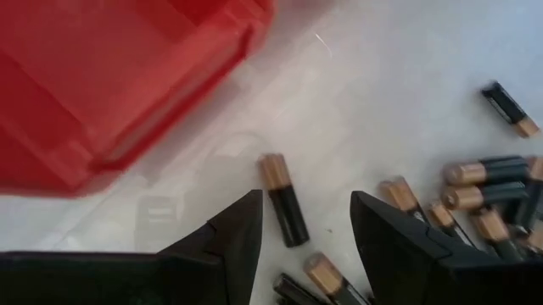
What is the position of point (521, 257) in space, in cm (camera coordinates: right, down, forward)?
(14.8, 6.1, 16.2)

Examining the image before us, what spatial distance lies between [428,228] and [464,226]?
12.5 cm

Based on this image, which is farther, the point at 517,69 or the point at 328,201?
the point at 517,69

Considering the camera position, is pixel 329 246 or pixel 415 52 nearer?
pixel 329 246

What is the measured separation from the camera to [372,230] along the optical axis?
3.30 inches

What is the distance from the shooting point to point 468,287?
47 mm

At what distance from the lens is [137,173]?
0.457ft

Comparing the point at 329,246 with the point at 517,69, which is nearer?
the point at 329,246

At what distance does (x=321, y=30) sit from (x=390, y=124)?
7.1 cm

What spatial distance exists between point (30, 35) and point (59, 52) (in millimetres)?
15

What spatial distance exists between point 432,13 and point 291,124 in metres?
0.123

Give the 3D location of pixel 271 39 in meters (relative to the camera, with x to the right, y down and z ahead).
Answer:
(-0.002, -0.067, 0.158)

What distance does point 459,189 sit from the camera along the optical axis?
16.0cm

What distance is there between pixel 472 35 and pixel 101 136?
225 millimetres

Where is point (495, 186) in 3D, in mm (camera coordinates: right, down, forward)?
(134, 19, 163)

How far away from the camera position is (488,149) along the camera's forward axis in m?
0.178

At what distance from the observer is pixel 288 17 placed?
16.1 cm

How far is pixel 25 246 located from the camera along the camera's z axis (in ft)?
0.420

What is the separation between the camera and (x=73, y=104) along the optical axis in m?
0.134

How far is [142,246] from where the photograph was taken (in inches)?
5.39

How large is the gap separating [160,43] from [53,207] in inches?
3.83
